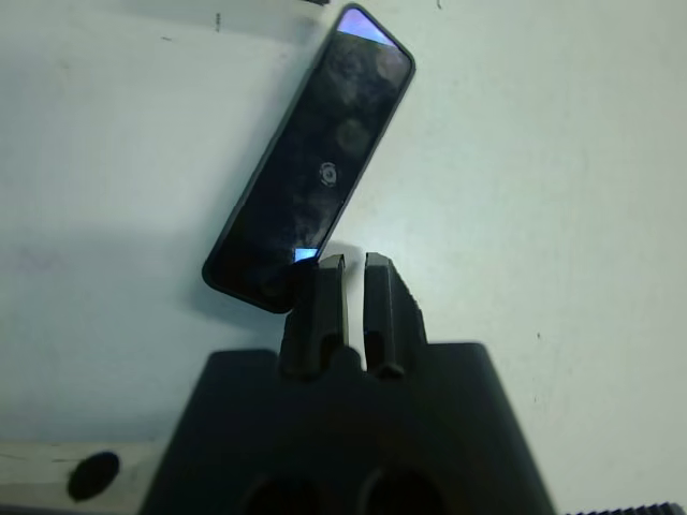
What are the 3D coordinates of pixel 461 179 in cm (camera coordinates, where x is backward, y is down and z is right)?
(-13.0, -3.9, 4.3)

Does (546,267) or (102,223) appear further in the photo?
(546,267)

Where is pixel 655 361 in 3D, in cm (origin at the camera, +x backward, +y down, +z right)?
(-21.7, 6.0, 20.9)

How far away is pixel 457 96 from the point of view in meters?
0.123

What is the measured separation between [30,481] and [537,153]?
0.712 ft

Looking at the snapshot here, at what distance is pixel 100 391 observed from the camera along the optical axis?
0.095m

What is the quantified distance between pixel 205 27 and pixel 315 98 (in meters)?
0.035

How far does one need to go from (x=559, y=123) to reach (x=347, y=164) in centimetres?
10.9

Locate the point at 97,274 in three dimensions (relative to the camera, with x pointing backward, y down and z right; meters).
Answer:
(-0.089, 0.000, -0.073)

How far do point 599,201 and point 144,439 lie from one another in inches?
8.86

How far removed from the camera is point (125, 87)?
0.084m

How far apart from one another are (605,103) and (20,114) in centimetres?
22.7

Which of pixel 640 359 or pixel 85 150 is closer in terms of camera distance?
pixel 85 150

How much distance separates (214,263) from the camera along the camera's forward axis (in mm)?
97

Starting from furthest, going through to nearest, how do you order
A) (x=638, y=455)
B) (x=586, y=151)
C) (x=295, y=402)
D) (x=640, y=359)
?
(x=638, y=455), (x=640, y=359), (x=586, y=151), (x=295, y=402)

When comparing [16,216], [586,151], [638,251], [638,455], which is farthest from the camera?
[638,455]

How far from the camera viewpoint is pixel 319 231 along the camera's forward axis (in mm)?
107

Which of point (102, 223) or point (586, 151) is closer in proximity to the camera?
point (102, 223)

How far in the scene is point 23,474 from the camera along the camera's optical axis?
8.6 cm

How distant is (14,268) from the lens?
0.082m

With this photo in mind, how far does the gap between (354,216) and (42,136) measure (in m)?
0.089

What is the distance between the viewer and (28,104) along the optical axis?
7.6cm

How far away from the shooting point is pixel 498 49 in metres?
0.127
